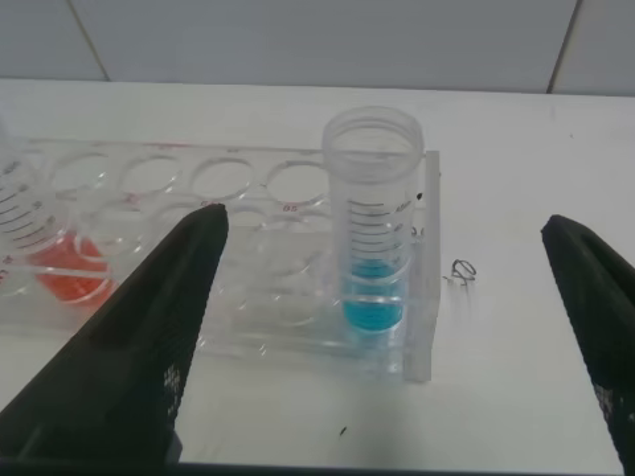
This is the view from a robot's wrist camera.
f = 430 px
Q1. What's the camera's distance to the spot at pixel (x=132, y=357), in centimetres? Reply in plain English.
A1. The spot at pixel (x=132, y=357) is at a depth of 7.6 cm.

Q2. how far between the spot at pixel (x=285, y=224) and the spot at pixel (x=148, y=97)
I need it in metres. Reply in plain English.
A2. The direct distance between the spot at pixel (x=285, y=224) and the spot at pixel (x=148, y=97) works out to 0.222 m.

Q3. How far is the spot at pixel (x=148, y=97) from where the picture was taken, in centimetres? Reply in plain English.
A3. Looking through the camera, the spot at pixel (x=148, y=97) is about 40.1 cm away.

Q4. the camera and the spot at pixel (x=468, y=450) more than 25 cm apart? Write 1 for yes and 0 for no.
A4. 0

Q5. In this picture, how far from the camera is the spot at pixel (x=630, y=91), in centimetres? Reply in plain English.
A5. In camera coordinates, the spot at pixel (x=630, y=91) has a depth of 33.1 cm.

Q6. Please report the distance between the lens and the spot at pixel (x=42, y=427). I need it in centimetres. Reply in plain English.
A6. From the viewpoint of this photo, the spot at pixel (x=42, y=427) is 6.4 cm away.

